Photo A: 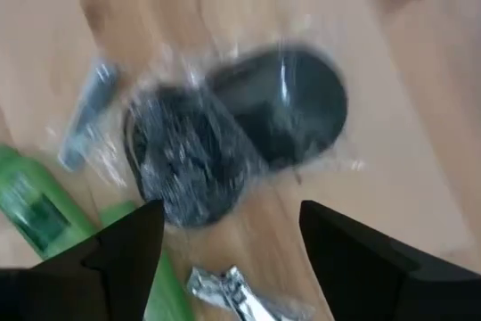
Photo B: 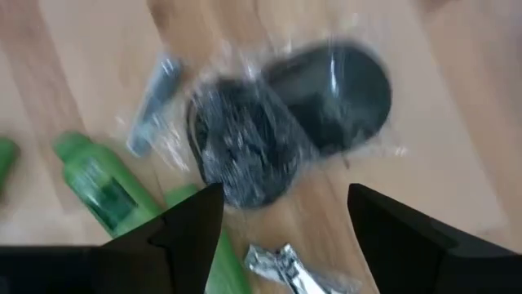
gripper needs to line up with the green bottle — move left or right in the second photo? Left
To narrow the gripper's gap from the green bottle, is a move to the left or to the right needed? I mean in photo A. Left
